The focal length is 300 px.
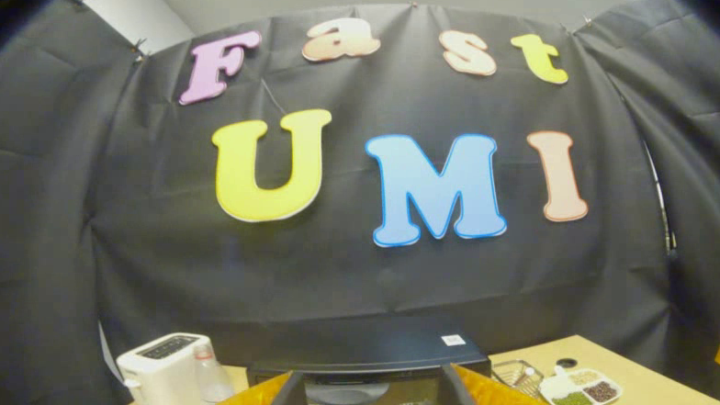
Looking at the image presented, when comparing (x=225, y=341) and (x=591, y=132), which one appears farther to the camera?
(x=591, y=132)

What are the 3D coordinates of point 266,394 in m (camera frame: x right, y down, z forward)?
(-0.043, 0.097, 0.101)

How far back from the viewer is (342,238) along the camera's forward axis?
73.8 centimetres

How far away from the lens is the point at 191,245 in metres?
0.717

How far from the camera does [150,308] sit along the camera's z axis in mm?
686

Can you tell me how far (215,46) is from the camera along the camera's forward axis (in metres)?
0.899

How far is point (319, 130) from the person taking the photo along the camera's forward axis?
784mm

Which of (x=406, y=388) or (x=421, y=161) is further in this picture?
(x=421, y=161)

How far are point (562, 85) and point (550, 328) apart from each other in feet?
3.245

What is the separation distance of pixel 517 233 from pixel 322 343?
624mm

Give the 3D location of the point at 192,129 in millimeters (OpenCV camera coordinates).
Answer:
(-523, -280, 798)

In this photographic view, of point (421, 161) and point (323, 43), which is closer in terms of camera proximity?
point (421, 161)

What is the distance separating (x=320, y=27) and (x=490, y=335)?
129.0cm

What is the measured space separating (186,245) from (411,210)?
24.89 inches

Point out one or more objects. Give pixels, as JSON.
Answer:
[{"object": "oven", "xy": [369, 388]}]

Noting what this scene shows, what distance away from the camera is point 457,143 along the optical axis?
780 mm

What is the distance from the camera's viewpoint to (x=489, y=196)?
757mm

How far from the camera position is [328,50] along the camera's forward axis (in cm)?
86.6
